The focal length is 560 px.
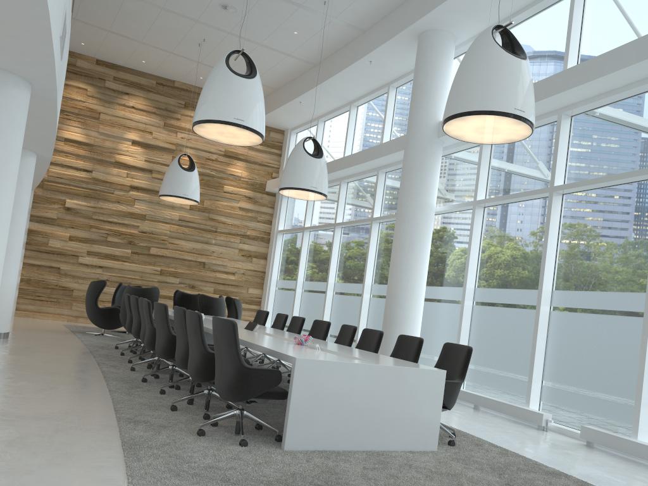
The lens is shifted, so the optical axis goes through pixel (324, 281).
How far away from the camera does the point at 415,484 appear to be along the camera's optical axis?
12.9 ft

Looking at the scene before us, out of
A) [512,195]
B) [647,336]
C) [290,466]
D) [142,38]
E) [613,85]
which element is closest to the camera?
[290,466]

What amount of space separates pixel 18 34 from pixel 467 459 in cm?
527

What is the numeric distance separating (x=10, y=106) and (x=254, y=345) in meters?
3.46

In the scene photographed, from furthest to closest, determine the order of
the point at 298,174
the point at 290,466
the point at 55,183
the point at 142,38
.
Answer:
the point at 55,183 > the point at 142,38 > the point at 298,174 > the point at 290,466

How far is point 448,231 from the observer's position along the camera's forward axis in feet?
32.3

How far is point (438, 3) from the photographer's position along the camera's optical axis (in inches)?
351

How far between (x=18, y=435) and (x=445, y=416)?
4.88 metres

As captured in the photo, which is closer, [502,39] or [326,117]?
[502,39]

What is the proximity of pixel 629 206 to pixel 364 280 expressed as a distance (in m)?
5.92

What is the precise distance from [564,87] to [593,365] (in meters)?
3.53

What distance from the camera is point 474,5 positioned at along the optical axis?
8761 millimetres

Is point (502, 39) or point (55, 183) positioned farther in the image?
point (55, 183)

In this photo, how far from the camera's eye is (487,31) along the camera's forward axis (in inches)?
212

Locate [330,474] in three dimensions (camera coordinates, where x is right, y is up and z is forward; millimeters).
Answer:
(46, -1342, 3913)

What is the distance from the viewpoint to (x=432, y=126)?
9547mm

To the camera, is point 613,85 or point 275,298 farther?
point 275,298

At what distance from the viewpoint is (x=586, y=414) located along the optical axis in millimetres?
6827

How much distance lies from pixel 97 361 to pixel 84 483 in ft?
16.6

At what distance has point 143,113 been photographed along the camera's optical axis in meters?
14.7

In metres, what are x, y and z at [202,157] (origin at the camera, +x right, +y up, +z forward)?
(-3.32, 3.42, 15.39)

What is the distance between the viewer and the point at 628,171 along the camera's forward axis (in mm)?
6765

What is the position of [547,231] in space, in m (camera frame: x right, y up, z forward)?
(3.02, 0.69, 7.60)
